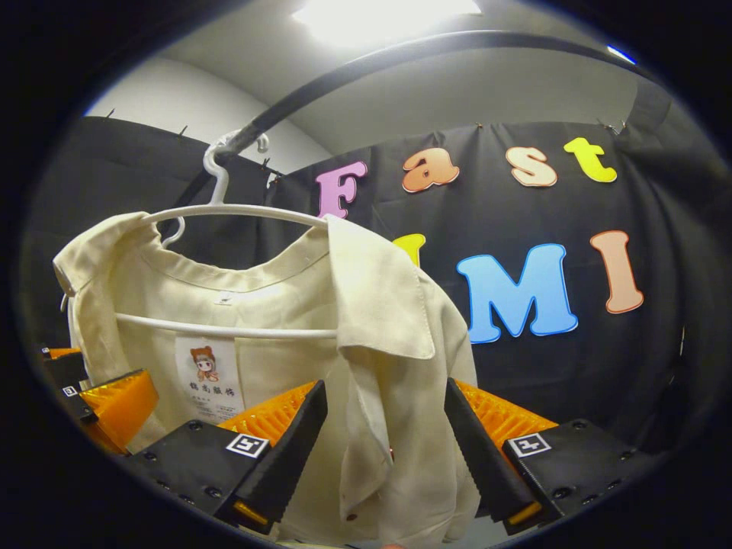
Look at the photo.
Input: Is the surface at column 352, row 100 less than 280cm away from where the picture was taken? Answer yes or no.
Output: Yes
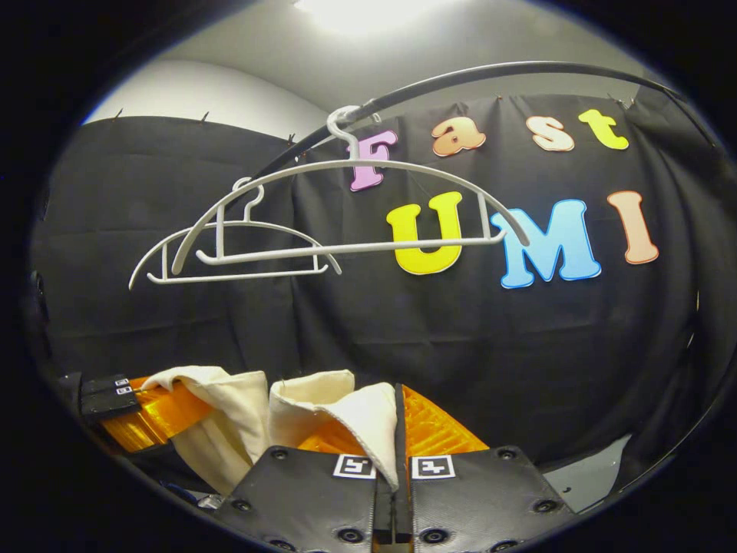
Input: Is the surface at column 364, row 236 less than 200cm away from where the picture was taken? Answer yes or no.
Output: Yes
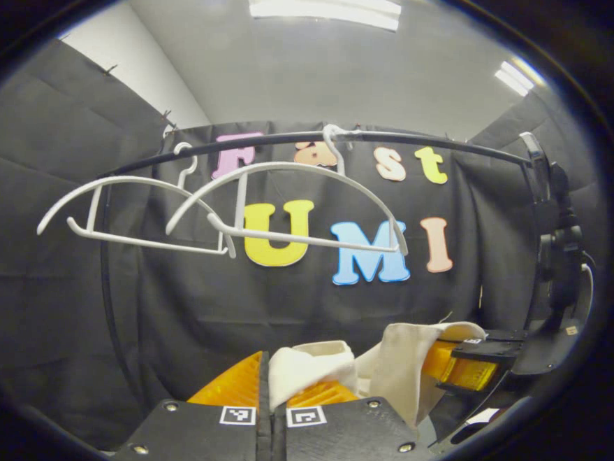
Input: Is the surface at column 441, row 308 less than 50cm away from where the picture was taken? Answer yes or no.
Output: No
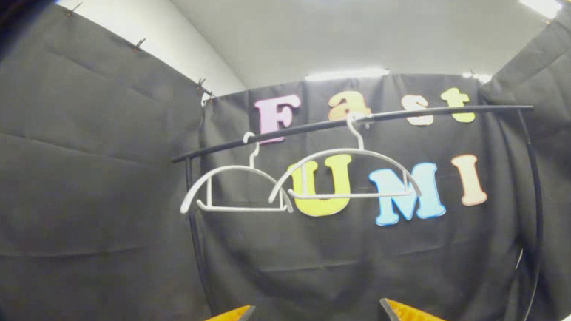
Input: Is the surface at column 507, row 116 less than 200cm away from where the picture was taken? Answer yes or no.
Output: Yes
